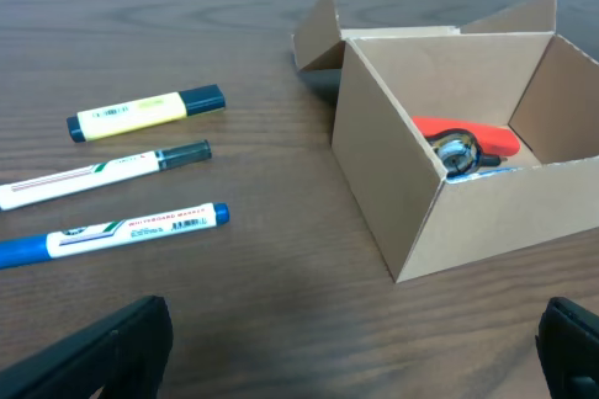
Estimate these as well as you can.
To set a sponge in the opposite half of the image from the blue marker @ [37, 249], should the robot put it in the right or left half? right
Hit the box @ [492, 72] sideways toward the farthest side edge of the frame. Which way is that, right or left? left
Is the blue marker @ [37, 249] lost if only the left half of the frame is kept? no
